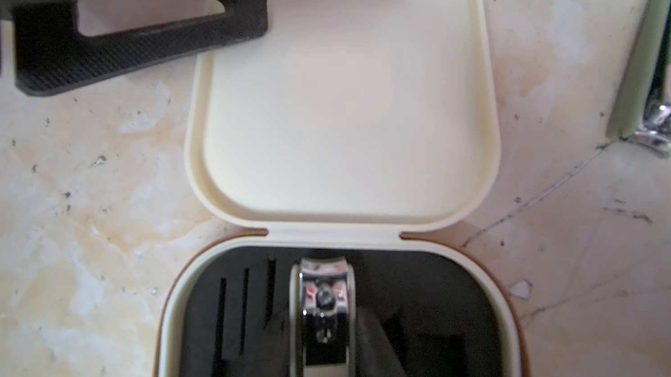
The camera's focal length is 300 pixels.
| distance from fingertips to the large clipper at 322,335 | 0.6 cm |
